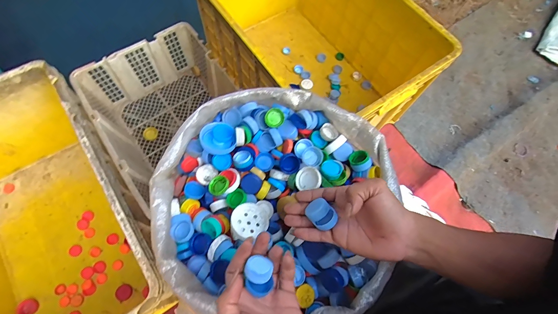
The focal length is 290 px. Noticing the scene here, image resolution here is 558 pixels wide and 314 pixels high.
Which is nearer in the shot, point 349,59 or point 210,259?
point 210,259

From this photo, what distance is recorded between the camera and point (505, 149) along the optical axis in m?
1.436

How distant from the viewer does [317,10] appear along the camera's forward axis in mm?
1030

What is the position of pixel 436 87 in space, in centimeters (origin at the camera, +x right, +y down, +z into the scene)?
(85.8, -38.1, 155.3)

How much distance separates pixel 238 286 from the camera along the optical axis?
288 millimetres

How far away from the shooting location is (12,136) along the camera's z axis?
76.8 cm

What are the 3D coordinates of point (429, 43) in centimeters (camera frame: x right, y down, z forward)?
(37.4, -28.3, 70.8)

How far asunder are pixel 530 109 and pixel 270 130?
1675 mm

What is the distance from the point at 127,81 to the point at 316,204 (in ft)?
2.500

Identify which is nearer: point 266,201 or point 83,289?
point 266,201

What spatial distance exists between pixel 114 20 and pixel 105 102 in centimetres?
198.3

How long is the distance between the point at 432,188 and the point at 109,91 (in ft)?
4.449

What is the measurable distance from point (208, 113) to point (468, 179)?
1.383 m

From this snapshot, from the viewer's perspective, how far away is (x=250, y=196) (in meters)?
0.450

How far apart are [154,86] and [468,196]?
4.736ft

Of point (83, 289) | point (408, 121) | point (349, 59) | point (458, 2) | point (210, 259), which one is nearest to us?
point (210, 259)

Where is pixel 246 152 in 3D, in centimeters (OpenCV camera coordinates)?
(-5.2, -0.8, 45.7)

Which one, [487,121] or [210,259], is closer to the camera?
[210,259]

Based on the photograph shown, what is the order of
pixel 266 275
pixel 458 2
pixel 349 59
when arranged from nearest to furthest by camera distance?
pixel 266 275, pixel 349 59, pixel 458 2

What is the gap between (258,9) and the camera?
41.45 inches

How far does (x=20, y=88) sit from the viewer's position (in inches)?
26.60

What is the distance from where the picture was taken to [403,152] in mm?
1455

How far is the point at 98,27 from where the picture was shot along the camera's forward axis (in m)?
2.330
